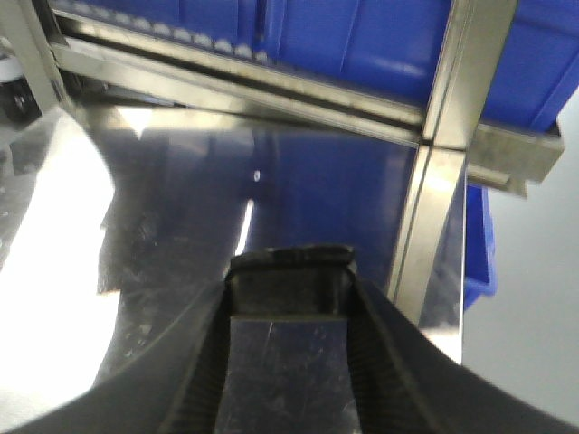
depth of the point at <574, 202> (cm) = 159
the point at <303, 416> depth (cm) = 34
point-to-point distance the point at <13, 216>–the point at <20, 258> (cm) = 7
